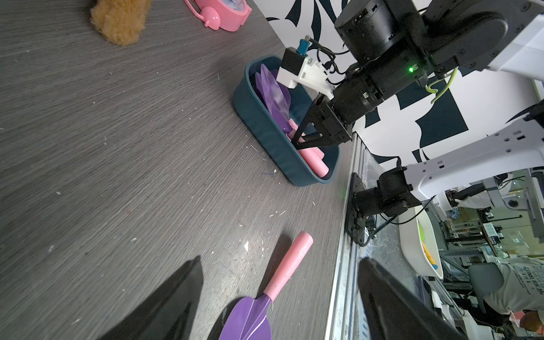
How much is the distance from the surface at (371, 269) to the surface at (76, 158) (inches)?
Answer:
~10.0 inches
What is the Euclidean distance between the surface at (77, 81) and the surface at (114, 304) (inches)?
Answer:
Looks like 8.3 inches.
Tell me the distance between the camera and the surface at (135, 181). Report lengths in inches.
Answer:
About 8.1 inches from the camera.
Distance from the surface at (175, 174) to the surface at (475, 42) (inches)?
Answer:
My estimate is 13.6 inches.
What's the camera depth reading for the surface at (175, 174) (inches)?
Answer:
9.3 inches, roughly.
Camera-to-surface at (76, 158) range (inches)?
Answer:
That's 7.1 inches.
